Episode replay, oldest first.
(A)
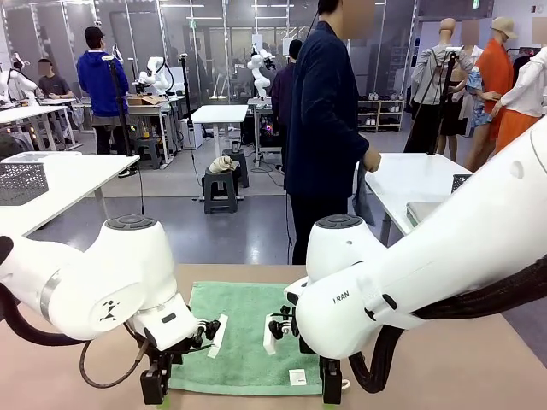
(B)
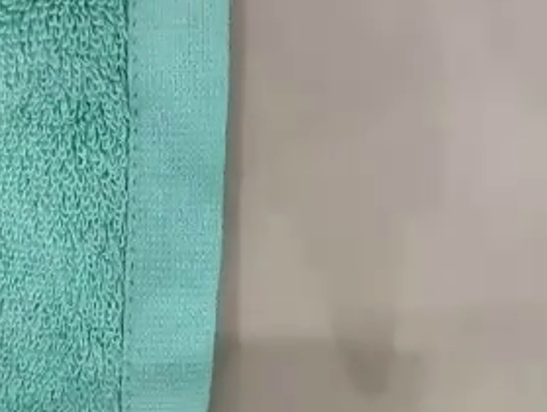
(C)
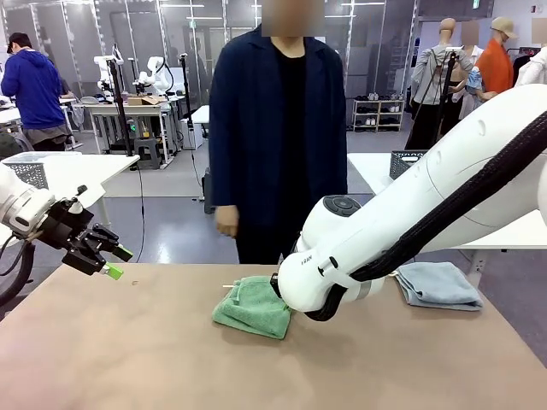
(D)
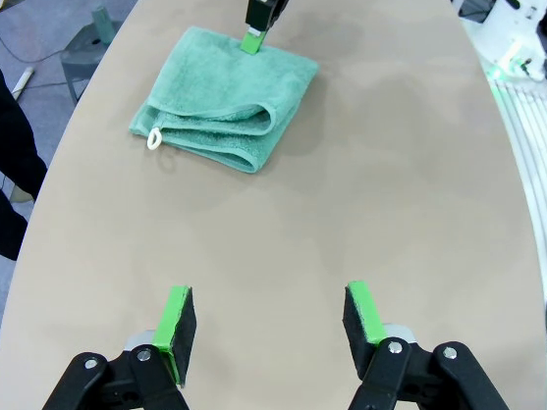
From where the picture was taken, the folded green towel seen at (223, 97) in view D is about 0.415 meters away.
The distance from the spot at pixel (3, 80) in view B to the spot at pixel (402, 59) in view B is 0.077 meters.
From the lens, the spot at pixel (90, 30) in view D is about 1.188 meters away.
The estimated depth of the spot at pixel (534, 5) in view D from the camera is 0.524 meters.
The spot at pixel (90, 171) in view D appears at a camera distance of 0.373 meters.
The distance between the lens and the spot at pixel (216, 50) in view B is 0.130 meters.
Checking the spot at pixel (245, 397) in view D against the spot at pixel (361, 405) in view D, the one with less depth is the spot at pixel (361, 405) in view D.
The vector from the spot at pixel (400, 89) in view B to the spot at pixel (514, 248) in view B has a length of 0.043 meters.
